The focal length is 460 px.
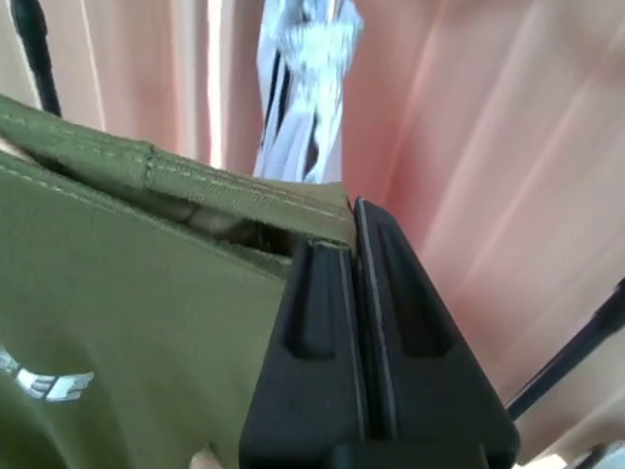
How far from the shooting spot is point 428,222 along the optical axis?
2.149 feet

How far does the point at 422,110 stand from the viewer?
539 millimetres

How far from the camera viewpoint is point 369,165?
615 millimetres

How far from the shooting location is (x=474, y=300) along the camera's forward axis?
2.454 ft

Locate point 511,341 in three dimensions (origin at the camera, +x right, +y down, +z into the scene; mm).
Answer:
(341, 183, 799)

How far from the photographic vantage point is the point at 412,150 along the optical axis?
581 mm

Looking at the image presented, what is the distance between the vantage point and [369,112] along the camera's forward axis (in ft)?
1.837

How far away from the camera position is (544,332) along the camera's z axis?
759mm

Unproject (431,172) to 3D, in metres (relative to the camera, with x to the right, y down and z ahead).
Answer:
(0.151, -0.079, 0.595)

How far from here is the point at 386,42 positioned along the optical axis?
0.495 meters

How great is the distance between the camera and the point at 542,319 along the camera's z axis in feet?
2.428
